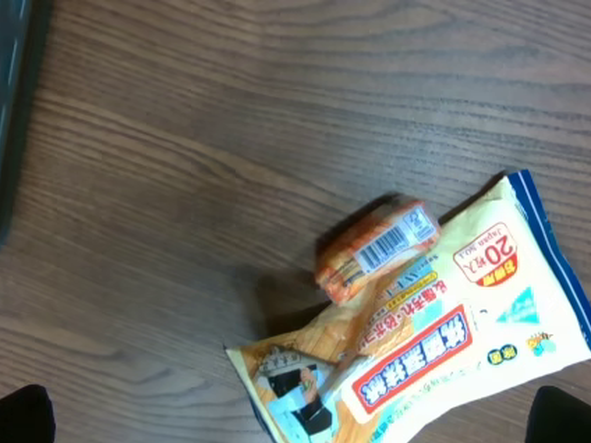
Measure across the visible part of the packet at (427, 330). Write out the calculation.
Real span ≈ 21.9 cm
Opposite edges: (256, 416), (566, 262)
Apparent span = √((566 - 256)² + (416 - 262)²) = 346 px
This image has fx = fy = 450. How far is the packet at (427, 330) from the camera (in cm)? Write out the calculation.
Distance = focal length × real span / apparent span = 450 × 21.9 / 346 = 28.5 cm
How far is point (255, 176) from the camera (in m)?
0.30
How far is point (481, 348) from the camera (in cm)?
29.6
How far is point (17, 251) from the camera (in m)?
0.33
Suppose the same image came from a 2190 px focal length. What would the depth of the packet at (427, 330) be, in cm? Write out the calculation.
Distance = focal length × real span / apparent span = 2190 × 21.9 / 346 = 138.6 cm
